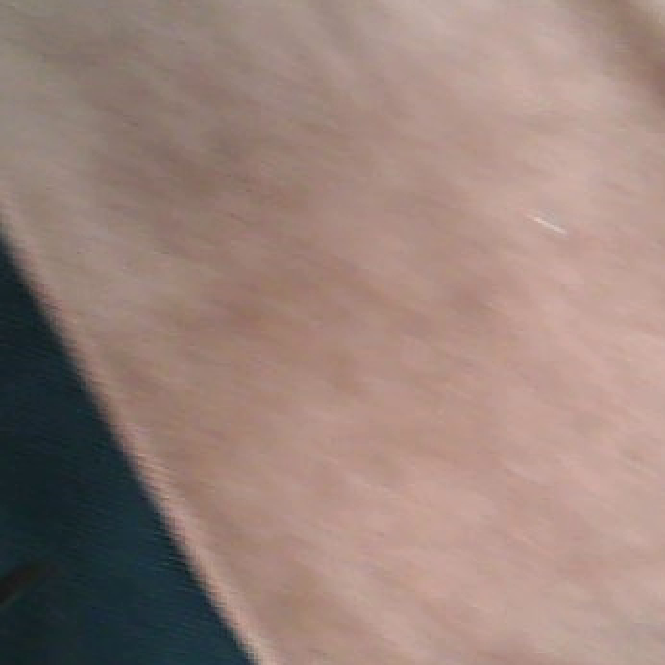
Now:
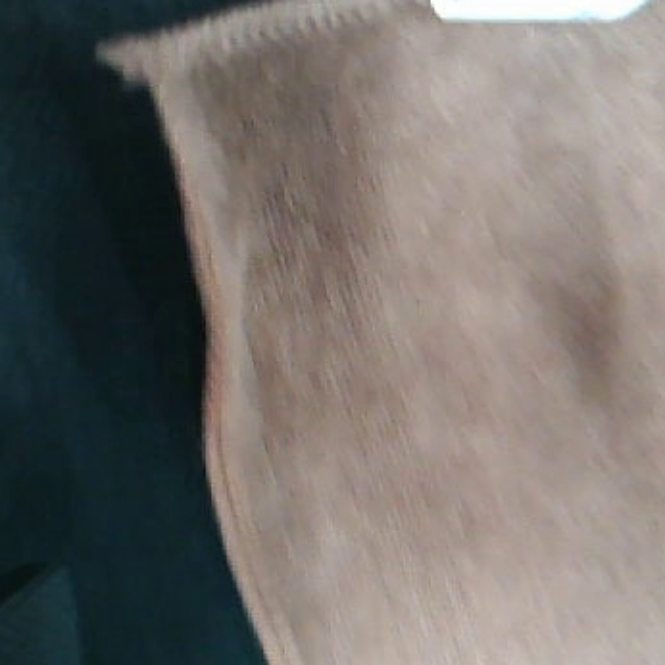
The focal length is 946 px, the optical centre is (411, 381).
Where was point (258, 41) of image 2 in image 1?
out of view
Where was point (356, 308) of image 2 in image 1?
out of view
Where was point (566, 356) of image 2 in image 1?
out of view
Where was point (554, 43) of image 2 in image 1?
out of view
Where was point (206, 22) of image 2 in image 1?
out of view
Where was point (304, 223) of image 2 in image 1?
out of view
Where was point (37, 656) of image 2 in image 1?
on the gripper
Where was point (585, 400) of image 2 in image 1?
out of view
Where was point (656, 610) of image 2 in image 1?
out of view
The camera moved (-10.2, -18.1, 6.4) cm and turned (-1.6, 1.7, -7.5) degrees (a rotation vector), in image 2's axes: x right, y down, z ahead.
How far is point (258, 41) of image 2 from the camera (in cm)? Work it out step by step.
Same point in image 1: out of view, so can't triangulate
Depth by eye: about 14.0 cm
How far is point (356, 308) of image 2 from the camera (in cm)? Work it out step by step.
Same point in image 1: out of view, so can't triangulate
Depth by eye: about 15.0 cm
